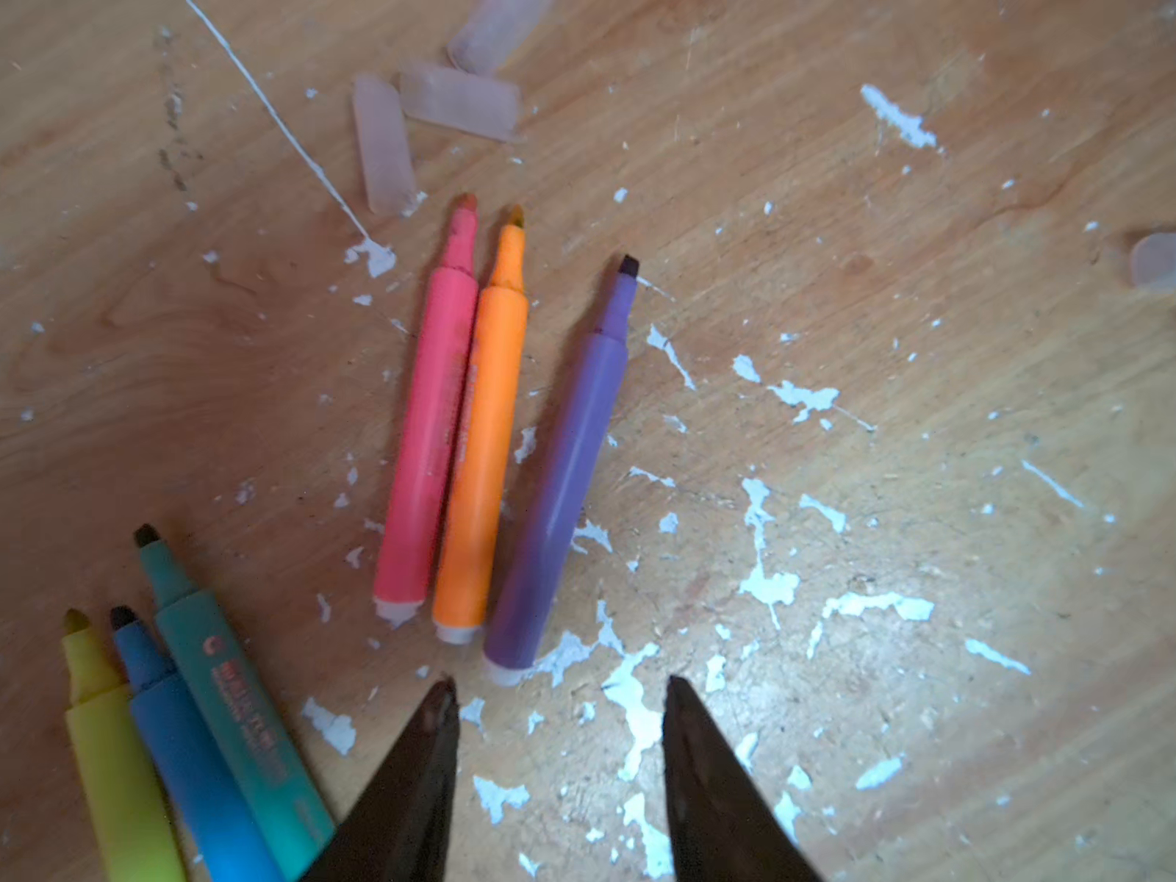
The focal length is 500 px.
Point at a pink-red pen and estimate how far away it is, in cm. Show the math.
Location: (453, 292)
Opposite edges: (394, 623), (472, 195)
Apparent size = sqrt((472 - 394)^2 + (623 - 195)^2) = 435 px
Physical size: about 12.4 cm
Depth = focal length * physical size / apparent size = 500 * 12.4 / 435 = 14.3 cm
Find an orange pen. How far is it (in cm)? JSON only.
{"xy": [492, 378], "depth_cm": 14.8}
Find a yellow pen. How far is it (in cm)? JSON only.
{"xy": [129, 816], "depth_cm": 14.6}
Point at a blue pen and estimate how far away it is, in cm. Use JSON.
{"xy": [198, 779], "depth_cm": 14.4}
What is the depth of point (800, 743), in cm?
14.7
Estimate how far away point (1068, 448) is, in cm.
14.9
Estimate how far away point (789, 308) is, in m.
0.157
